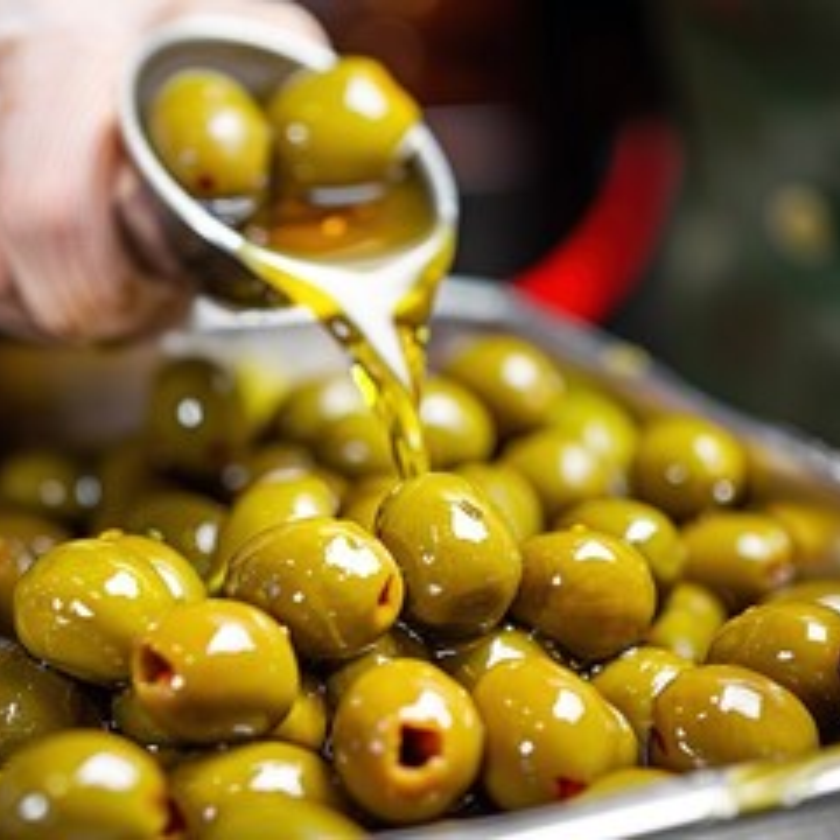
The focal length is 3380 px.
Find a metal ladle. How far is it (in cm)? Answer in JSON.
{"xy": [229, 243], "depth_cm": 54.6}
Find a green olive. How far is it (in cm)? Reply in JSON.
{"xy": [89, 607], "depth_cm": 46.6}
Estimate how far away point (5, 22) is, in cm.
61.6
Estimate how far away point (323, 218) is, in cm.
57.2
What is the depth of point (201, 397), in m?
0.576
